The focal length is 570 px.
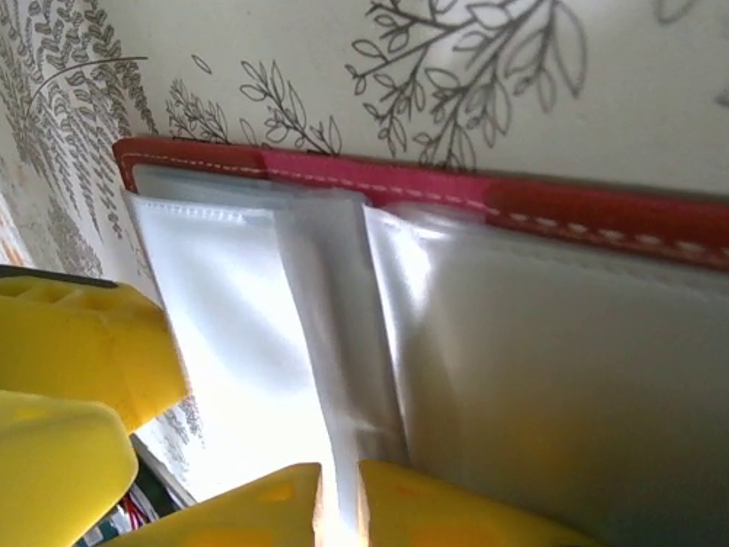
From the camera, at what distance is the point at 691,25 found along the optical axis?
0.042 m

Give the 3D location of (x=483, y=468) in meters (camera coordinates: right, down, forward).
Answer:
(0.016, 0.027, 0.078)

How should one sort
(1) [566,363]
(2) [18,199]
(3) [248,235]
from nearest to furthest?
(1) [566,363] < (3) [248,235] < (2) [18,199]

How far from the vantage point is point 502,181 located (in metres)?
0.059

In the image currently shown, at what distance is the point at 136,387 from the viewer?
0.445 ft

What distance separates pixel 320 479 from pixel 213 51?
0.068 m

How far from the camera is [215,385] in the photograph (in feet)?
0.406

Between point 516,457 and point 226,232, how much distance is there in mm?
57

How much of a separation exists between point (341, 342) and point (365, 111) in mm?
35

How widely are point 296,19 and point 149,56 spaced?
0.160 ft

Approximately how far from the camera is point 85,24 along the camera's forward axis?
123mm

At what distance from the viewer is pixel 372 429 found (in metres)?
0.091

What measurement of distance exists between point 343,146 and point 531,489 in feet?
0.166

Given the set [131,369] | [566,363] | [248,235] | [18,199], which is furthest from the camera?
[18,199]

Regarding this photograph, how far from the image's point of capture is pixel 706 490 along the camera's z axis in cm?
5.7

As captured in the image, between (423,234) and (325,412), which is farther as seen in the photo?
(325,412)

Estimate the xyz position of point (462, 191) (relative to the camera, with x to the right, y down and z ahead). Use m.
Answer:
(0.011, -0.009, 0.063)

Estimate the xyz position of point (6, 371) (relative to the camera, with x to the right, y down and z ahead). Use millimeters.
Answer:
(-89, 24, 136)

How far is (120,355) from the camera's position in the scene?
5.24 inches

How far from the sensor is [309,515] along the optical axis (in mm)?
72

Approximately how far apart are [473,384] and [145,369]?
9.1 cm

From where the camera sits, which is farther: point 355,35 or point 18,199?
point 18,199

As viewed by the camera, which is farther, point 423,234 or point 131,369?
point 131,369
